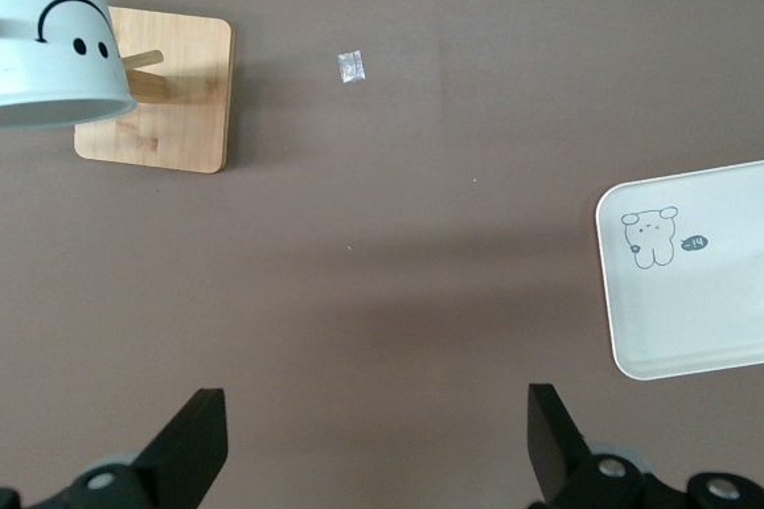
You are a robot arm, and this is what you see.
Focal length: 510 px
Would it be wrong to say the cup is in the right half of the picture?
yes

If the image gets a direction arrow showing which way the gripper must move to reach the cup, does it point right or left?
left

